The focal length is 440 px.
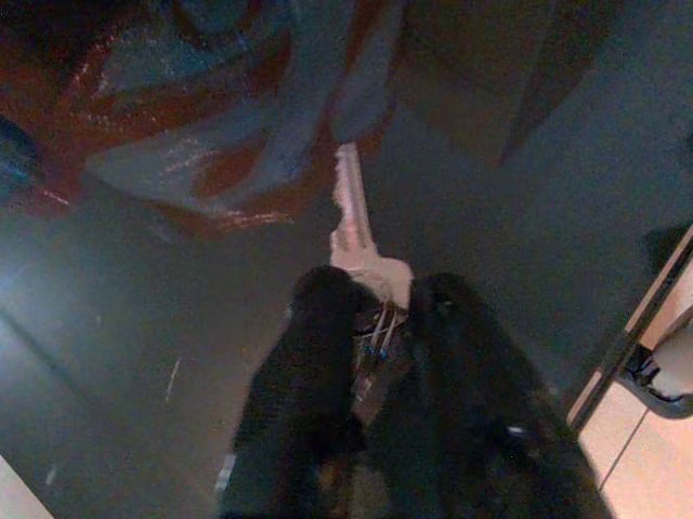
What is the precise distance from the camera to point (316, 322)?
7.5 cm

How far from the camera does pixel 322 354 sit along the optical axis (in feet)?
0.231

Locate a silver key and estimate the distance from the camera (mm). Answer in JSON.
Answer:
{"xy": [349, 212], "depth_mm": 109}

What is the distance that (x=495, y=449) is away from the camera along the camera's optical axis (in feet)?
0.197

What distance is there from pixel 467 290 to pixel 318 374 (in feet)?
0.121

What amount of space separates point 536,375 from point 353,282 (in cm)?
3.7

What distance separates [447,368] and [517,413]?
12 mm

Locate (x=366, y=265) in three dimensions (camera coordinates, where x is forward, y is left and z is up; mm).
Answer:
(99, -3, -2)

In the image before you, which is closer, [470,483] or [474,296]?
[470,483]

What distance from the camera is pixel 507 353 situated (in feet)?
0.242

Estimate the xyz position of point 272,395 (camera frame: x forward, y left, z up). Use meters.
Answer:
(0.062, 0.011, -0.019)

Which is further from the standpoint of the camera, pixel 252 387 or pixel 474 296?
pixel 474 296

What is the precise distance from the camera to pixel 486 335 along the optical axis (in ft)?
0.247

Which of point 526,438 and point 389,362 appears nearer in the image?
point 526,438

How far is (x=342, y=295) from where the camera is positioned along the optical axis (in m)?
0.083

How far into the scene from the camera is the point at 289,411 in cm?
6.1

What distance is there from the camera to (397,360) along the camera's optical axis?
96 millimetres
